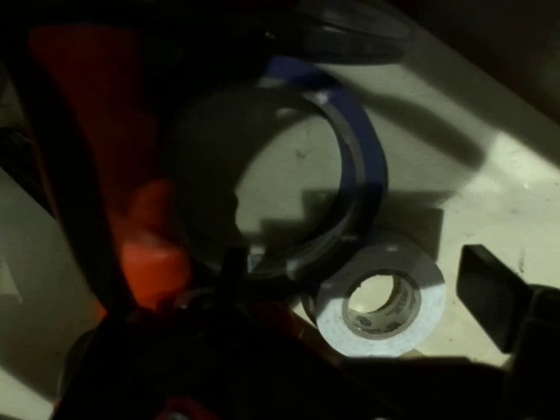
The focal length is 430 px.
Q: Which one is deeper in the image, the blue masking tape located at (368, 149) or the smaller pale roll located at (422, 312)?
A: The smaller pale roll
Q: How far do you reckon the blue masking tape located at (368, 149) is from the smaller pale roll located at (422, 312)? Roughly is fine.
A: 8 centimeters
Q: Please verify whether the lens is less than 10 centimeters from the spot at pixel (279, 268). Write 1 for yes and 0 for no.
A: 0
Q: The spot at pixel (91, 320) is how far from the camera? Roughly is fine.
A: 20 centimeters
Q: the depth at the spot at pixel (510, 258)? Roughly is fine.
A: 21 centimeters
Q: What depth does the camera see the spot at pixel (242, 101) at? Roughly is fine.
A: 17 centimeters
Q: I'm wondering how far the spot at pixel (91, 320) is from the spot at pixel (510, 258). Roughly is fine.
A: 20 centimeters
Q: how far is it the spot at pixel (242, 101) to the spot at pixel (312, 240)
Roughly is fine.
A: 6 centimeters
